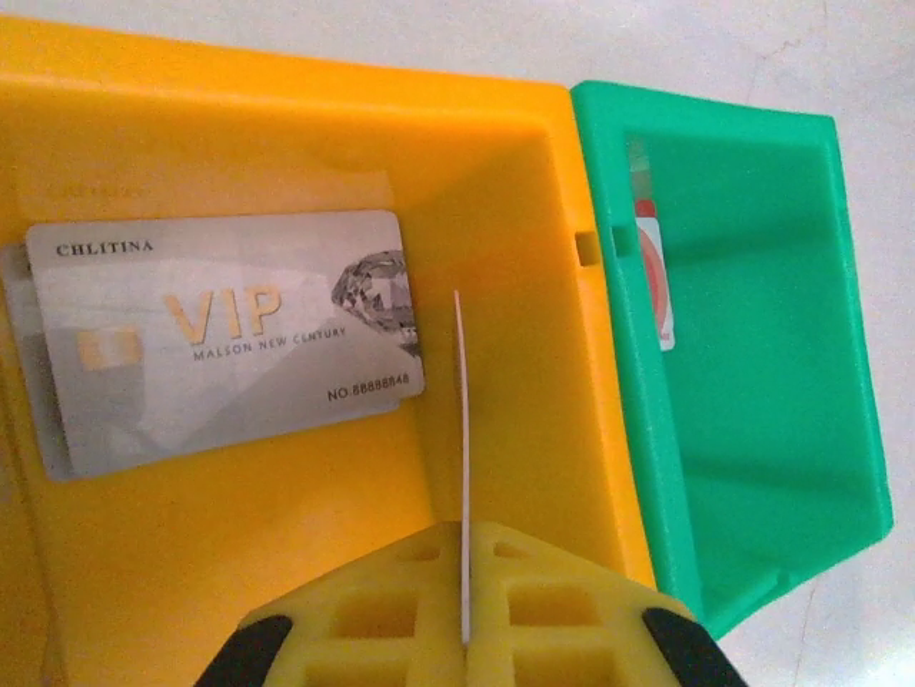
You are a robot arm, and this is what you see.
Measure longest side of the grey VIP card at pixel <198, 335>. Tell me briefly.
Maybe 3.4 inches.
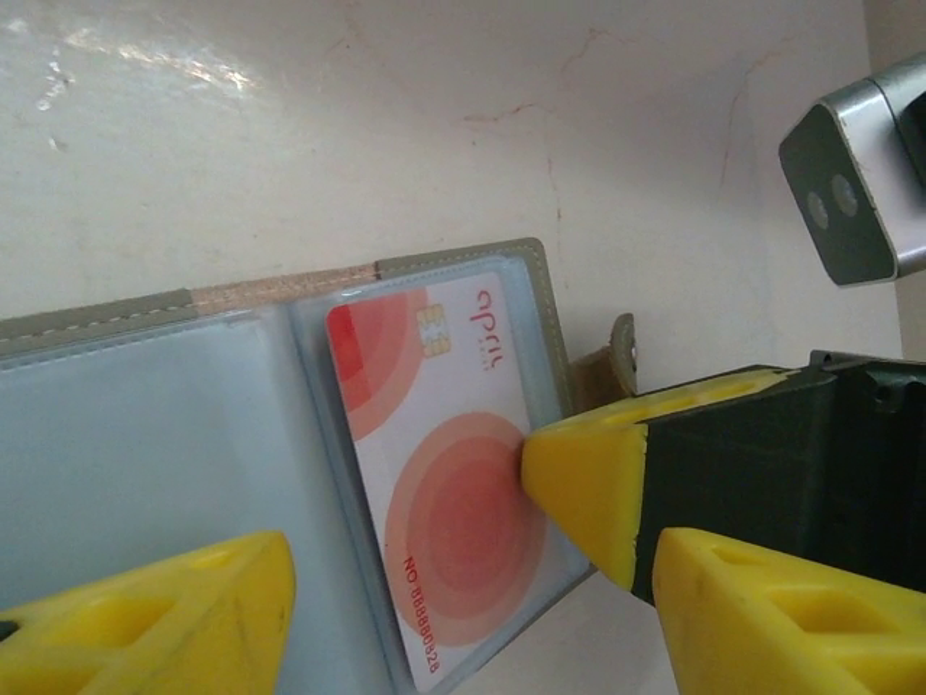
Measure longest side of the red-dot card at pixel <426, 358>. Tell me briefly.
Maybe 3.4 inches.
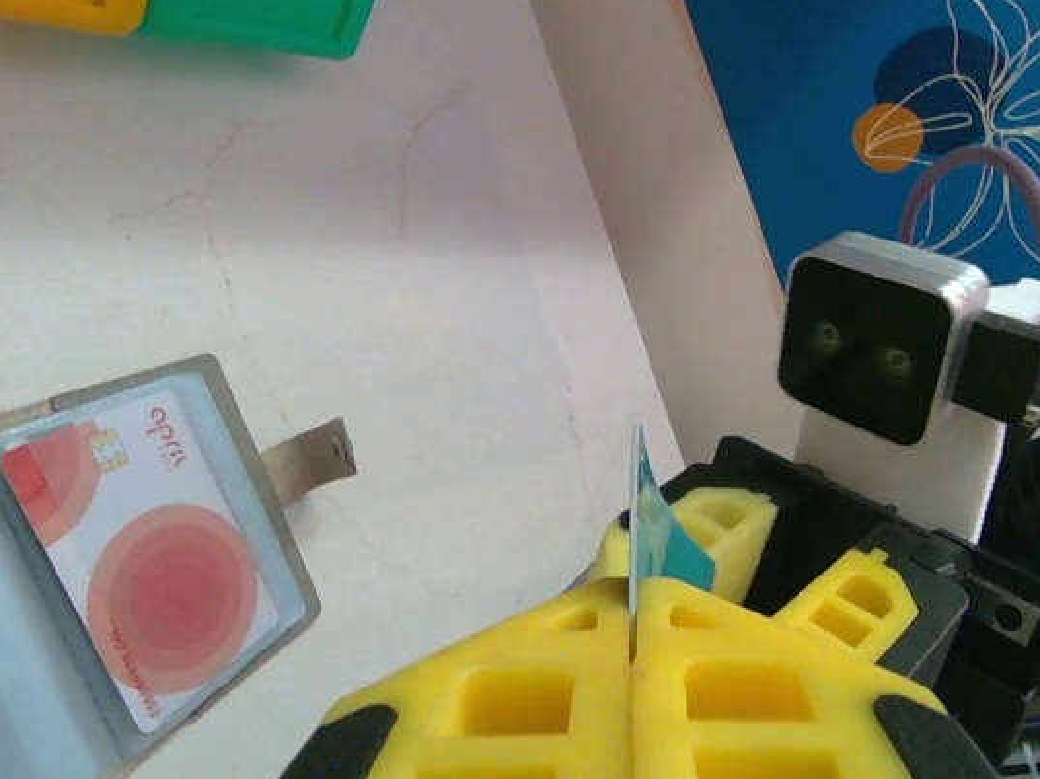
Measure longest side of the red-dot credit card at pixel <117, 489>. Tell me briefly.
Maybe 3.4 inches.
